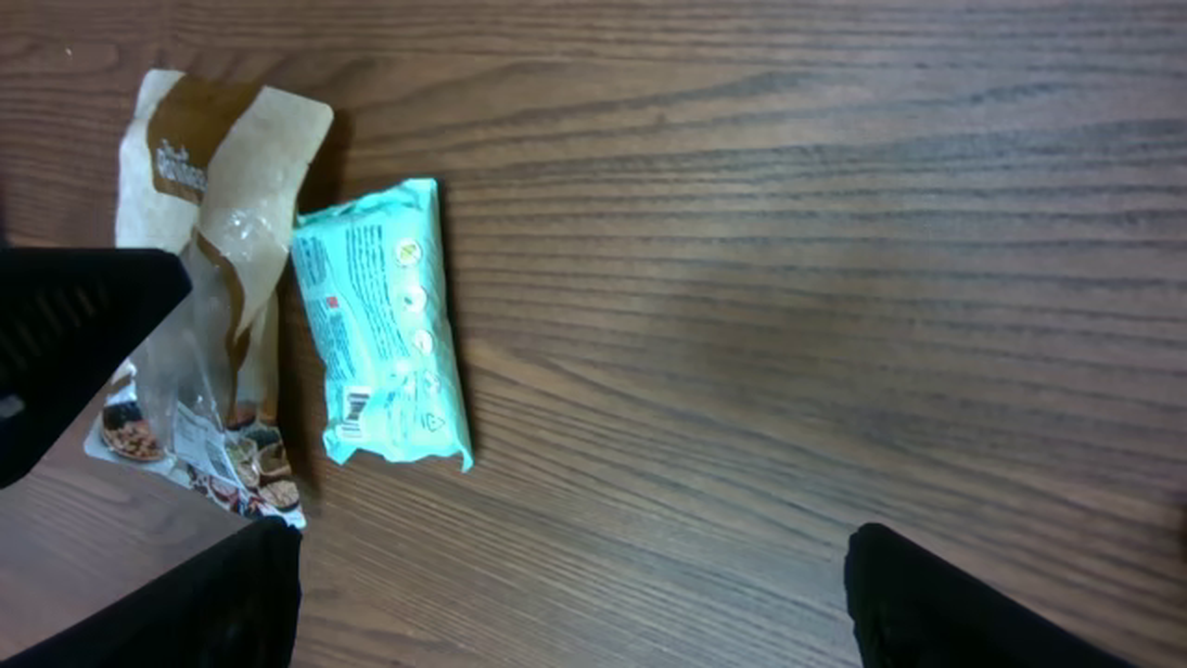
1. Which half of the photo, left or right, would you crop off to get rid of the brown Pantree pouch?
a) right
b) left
b) left
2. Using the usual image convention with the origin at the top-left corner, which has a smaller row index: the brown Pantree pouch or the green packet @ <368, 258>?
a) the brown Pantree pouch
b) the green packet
a) the brown Pantree pouch
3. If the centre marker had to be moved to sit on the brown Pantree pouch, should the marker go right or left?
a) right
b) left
b) left
